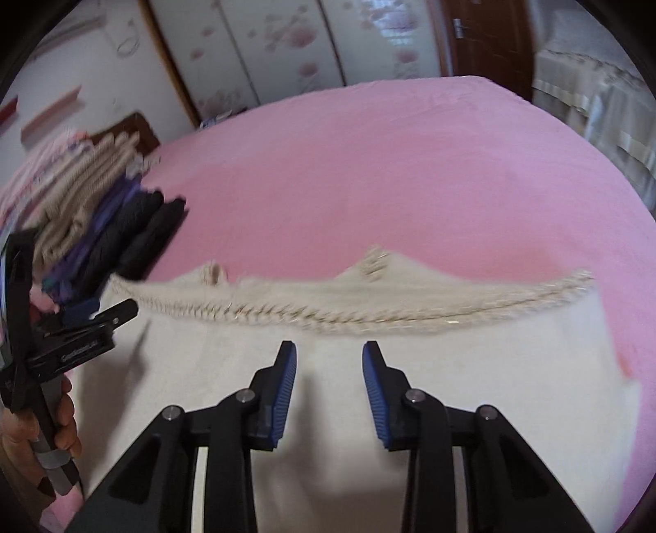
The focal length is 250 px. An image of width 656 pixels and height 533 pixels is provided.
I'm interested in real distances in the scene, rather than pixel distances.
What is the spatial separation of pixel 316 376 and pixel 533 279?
186 mm

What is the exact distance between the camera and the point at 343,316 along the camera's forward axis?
6.57 inches

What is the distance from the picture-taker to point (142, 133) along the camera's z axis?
115.7cm

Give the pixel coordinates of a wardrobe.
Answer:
(287,49)

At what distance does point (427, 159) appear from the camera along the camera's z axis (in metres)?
0.301

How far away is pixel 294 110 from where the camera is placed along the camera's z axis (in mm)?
743

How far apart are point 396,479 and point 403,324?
97 millimetres

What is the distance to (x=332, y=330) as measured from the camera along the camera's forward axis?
165 mm

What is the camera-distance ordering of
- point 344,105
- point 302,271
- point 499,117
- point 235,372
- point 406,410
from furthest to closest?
point 344,105, point 499,117, point 302,271, point 235,372, point 406,410

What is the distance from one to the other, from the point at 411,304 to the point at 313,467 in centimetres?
12.1

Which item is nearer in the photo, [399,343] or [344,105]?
[399,343]

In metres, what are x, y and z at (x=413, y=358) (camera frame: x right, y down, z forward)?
(0.052, 0.047, 0.142)

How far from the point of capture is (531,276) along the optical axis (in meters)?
0.158

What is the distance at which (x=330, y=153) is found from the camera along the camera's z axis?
0.389 meters

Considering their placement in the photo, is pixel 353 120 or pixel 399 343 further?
pixel 353 120

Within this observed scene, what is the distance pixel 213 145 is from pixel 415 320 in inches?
35.95

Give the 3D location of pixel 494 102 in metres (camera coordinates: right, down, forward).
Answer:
(0.451, -0.491, 0.437)

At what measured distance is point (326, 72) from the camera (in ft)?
4.379
